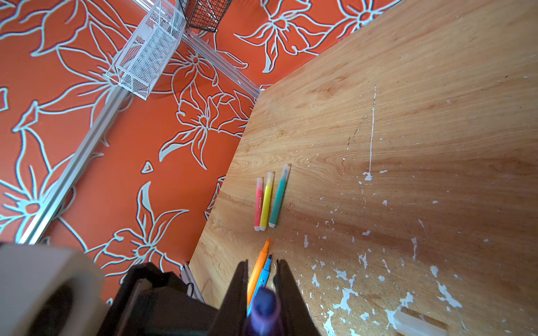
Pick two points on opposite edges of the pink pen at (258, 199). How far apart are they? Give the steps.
True size ≈ 13.5 cm
Edges: (257, 230), (260, 177)
Size in the image = sqrt((260 - 257)^2 + (230 - 177)^2) = 53 px
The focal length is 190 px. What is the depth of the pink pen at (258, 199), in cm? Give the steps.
Distance from the camera = focal length * true size / size in the image = 190 * 13.5 / 53 = 48.4 cm
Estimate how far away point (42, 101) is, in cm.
52.6
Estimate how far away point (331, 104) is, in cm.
41.9
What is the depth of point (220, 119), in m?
0.801
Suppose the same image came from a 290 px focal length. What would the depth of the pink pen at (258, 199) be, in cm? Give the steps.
Distance from the camera = focal length * true size / size in the image = 290 * 13.5 / 53 = 73.9 cm
